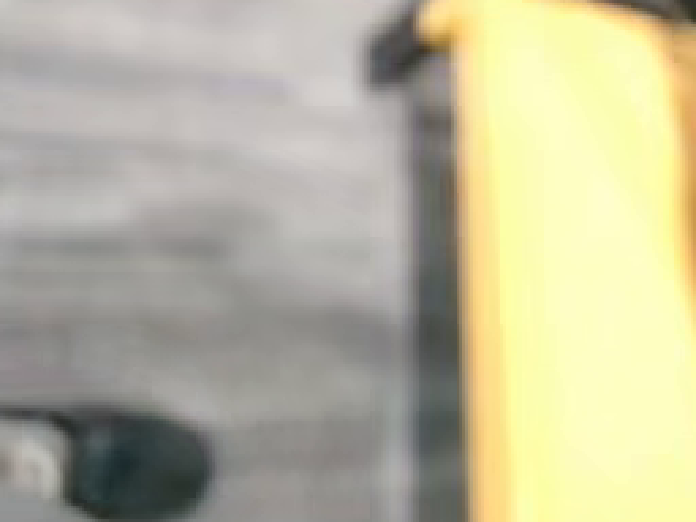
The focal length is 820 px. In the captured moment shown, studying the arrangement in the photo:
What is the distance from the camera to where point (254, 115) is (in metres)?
0.639

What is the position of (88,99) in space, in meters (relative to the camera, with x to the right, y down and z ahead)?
(-0.184, -0.117, 0.588)

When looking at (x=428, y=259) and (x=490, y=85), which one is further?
(x=428, y=259)

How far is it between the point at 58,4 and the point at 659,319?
18.29 inches

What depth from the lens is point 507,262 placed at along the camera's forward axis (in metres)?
0.472

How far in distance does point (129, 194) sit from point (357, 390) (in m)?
0.220

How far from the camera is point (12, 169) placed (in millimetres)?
560

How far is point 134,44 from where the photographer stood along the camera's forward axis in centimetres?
60.9

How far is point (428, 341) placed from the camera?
666 mm

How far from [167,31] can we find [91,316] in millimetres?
220

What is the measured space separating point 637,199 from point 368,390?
249 millimetres

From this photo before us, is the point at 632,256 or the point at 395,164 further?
the point at 395,164

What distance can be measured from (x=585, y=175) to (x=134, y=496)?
348 millimetres

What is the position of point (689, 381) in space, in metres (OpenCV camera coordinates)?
(0.204, 0.070, 0.497)

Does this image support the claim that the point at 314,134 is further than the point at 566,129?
Yes

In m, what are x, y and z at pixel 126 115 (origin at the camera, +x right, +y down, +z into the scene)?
(-0.159, -0.107, 0.597)

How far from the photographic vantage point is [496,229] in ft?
1.575

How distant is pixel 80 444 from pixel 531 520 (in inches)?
11.04

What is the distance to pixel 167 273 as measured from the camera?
0.591 meters

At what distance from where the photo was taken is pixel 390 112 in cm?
69.0

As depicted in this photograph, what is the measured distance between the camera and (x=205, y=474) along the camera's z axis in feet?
1.902
